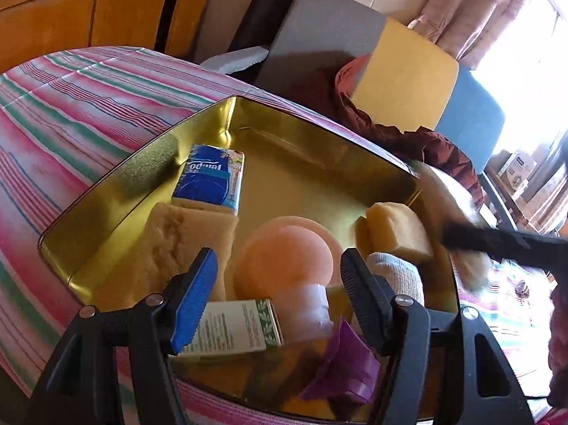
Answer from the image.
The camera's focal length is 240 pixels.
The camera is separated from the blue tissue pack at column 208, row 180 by 193 millimetres.
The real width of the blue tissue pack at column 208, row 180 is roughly 51 millimetres.
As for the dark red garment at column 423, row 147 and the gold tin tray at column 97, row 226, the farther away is the dark red garment.
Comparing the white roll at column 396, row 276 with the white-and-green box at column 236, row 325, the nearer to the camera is the white-and-green box.
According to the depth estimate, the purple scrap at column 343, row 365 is 102 millimetres from the camera.
